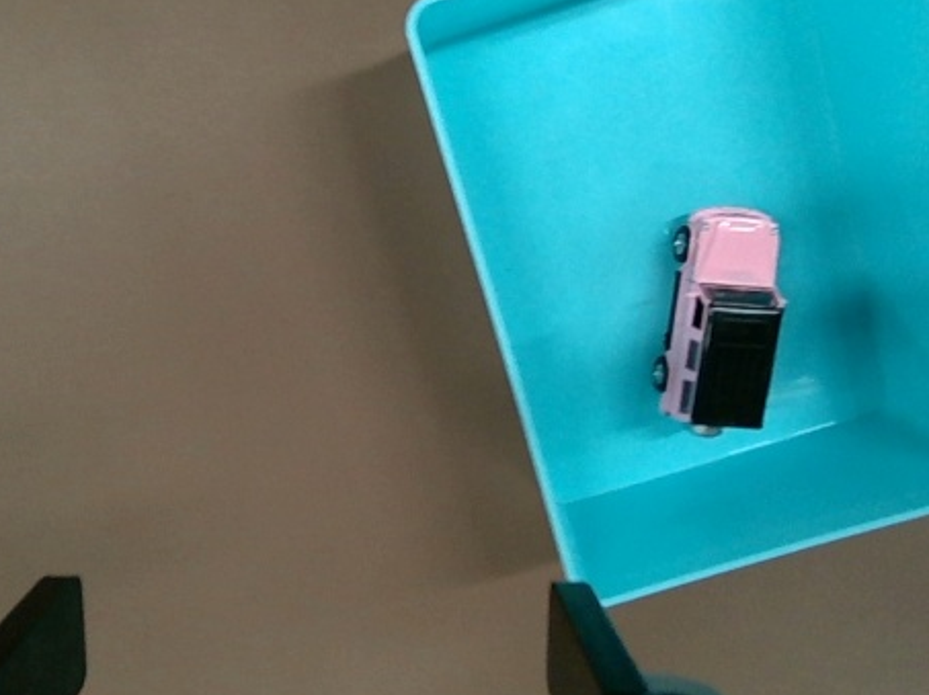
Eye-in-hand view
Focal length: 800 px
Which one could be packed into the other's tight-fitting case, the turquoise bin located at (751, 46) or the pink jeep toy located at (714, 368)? the pink jeep toy
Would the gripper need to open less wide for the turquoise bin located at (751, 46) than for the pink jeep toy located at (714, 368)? no
